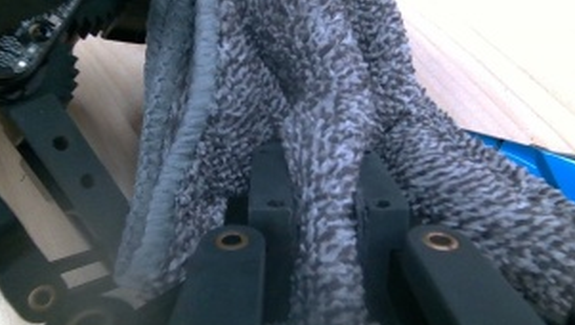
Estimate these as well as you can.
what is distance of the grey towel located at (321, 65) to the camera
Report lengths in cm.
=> about 9.3 centimeters
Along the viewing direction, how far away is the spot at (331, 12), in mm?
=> about 95 millimeters
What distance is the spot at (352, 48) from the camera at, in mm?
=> about 95 millimeters
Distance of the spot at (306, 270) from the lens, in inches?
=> about 3.1 inches
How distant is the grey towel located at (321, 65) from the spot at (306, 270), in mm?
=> about 44 millimeters
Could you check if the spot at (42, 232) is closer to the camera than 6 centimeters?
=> no
